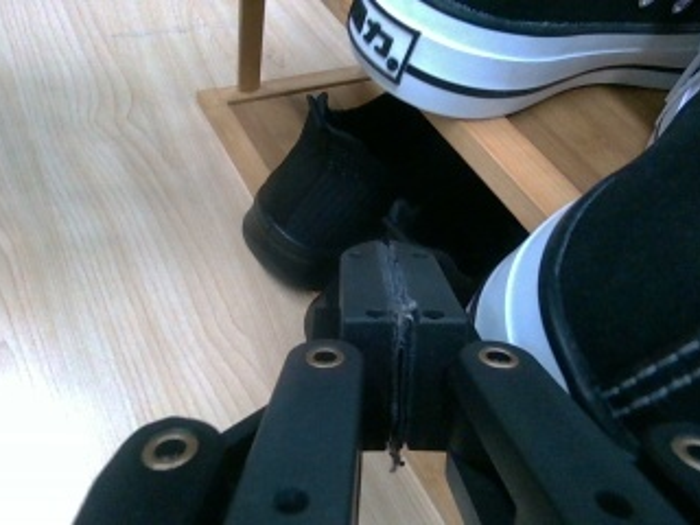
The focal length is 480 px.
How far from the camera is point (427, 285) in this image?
0.312 feet

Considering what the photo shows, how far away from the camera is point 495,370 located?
7.2 cm

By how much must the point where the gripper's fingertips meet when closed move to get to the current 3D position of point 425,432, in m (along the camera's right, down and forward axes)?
(0.008, 0.022, -0.028)

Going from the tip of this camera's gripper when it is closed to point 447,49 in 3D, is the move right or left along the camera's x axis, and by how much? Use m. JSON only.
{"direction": "right", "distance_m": 0.023}

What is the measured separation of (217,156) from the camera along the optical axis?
38.6 cm

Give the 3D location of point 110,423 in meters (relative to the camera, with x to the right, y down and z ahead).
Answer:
(-0.133, 0.089, 0.257)

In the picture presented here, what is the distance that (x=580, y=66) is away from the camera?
0.168 metres

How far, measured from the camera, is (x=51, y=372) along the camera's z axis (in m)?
0.264

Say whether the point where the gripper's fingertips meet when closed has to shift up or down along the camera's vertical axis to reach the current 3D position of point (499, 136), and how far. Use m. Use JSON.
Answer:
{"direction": "up", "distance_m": 0.052}

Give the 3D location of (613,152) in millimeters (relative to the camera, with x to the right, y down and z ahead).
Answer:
(98, -41, 180)

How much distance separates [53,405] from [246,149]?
22.7 centimetres

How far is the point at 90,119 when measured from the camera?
1.238ft

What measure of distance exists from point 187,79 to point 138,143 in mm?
93

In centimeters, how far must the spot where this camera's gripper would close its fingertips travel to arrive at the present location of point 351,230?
16.7

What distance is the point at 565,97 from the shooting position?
0.190 meters

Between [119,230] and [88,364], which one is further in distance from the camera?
[119,230]

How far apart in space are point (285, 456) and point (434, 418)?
0.037 meters

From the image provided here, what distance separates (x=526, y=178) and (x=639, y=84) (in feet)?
0.299

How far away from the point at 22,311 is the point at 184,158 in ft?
0.533

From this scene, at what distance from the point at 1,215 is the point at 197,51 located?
0.795ft

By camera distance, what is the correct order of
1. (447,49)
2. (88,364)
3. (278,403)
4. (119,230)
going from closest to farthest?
1. (278,403)
2. (447,49)
3. (88,364)
4. (119,230)

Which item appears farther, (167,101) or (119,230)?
(167,101)

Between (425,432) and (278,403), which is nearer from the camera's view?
(278,403)

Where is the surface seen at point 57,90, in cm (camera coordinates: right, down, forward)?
(-24.5, -14.4, 38.8)

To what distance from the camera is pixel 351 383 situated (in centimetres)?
6.9

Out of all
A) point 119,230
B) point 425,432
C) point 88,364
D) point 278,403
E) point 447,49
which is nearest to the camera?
point 278,403

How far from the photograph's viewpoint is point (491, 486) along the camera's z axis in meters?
0.071
